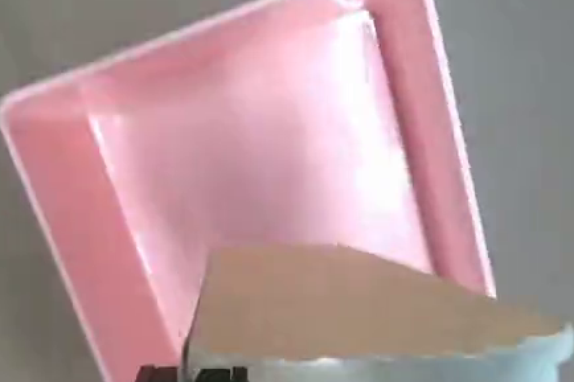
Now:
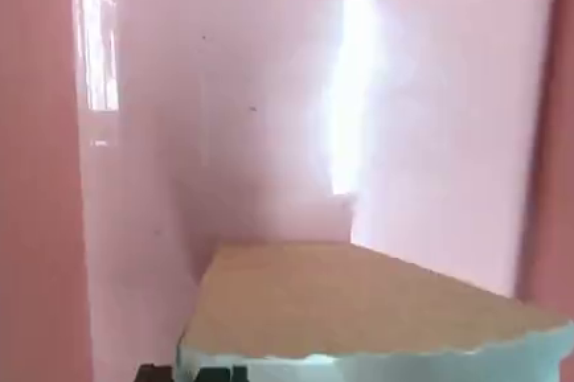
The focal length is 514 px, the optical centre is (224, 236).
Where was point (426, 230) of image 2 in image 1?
[351, 207]
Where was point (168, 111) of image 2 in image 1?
[170, 184]
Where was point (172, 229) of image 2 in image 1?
[195, 252]
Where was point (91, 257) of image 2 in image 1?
[153, 282]
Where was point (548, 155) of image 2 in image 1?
[409, 138]
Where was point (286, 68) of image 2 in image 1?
[229, 136]
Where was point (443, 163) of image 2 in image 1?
[346, 162]
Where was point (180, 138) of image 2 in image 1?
[182, 197]
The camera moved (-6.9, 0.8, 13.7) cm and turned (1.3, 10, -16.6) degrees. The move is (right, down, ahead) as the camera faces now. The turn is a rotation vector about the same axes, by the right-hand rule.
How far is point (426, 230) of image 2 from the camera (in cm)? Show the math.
In image 1: (351, 207)
Lens distortion: small
Without the rotation = (351, 207) rotated by (-1.3, -10, 16.6) degrees = (261, 243)
Shift in x = 261 - 426 = -165 px
Pixels from centre = 261 - 224 = 37 px
Depth = (focal length * move right - pixels from centre * move ahead) / shift = (514 * (-6.9) - 37 * 13.7) / (-165) = (-3546.6 - 506.9) / (-165) = -4053.5 / (-165) = 24.6 cm
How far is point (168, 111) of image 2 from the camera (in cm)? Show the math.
In image 1: (170, 184)
Lens distortion: small
Without the rotation = (170, 184) rotated by (-1.3, -10, 16.6) degrees = (94, 167)
Shift in x = 94 - 168 = -74 px
Pixels from centre = 94 - 224 = -130 px
Depth = (focal length * move right - pixels from centre * move ahead) / shift = (514 * (-6.9) - (-130) * 13.7) / (-74) = (-3546.6 - (-1781)) / (-74) = -1765.6 / (-74) = 23.9 cm
